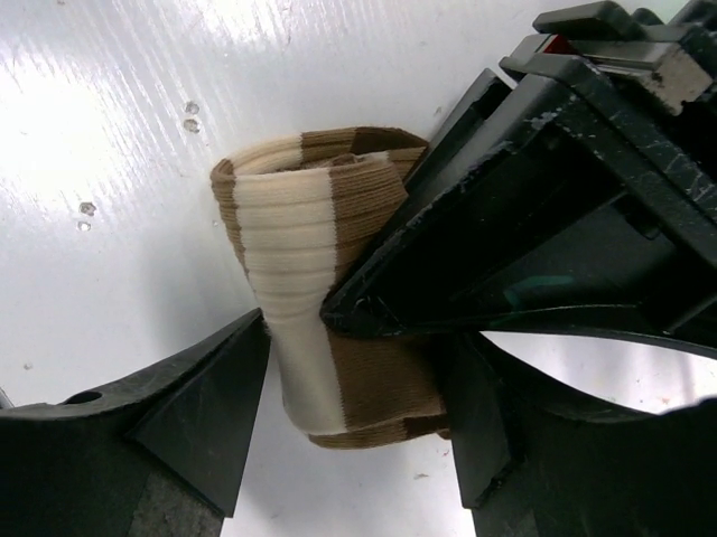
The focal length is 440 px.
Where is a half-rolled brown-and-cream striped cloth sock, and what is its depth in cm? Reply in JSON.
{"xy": [305, 200], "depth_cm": 11.0}
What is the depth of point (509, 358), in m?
0.10
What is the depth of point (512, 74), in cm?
11.1
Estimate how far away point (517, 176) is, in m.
0.09
